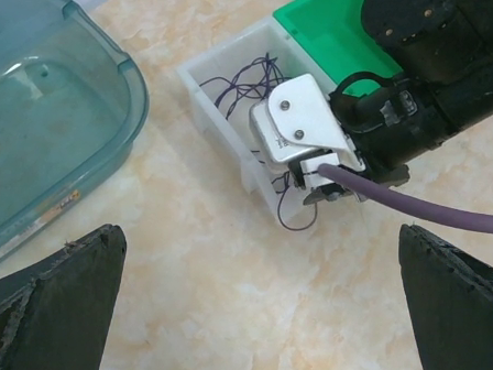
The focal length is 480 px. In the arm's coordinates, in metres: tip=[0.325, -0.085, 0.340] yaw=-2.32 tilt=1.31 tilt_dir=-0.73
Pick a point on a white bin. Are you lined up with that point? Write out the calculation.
White bin: pixel (263, 39)
Going straight down, the gripper lands at: (276, 346)
Error right in the image: about -0.010 m
Error up in the image: about 0.298 m
Image right, in the arm's axes = (cos(yaw), sin(yaw)) = (cos(-2.32), sin(-2.32)) = (-0.681, -0.732)
Image up, in the arm's axes = (-sin(yaw), cos(yaw)) = (0.732, -0.681)
Move = error right * image right + error up * image up = -0.010 * (-0.681, -0.732) + 0.298 * (0.732, -0.681) = (0.225, -0.196) m
Goal = tip + move = (0.325, -0.085) + (0.225, -0.196) = (0.550, -0.281) m
Length of the move = sqrt(0.225^2 + (-0.196)^2) = 0.298 m
Lined up (within 0.02 m)? 0.298 >= 0.02, so no
